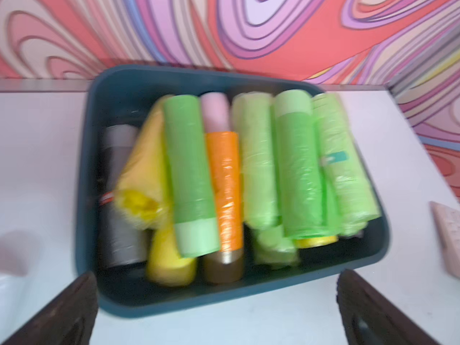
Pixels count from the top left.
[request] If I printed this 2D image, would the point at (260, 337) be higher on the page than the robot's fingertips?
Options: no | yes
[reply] no
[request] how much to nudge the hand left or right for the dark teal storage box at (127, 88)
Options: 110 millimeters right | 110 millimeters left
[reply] 110 millimeters left
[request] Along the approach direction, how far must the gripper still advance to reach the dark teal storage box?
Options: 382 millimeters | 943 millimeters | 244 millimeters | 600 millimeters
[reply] 244 millimeters
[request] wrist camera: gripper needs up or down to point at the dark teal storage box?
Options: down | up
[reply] up
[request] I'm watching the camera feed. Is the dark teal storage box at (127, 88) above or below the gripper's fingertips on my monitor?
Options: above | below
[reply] above
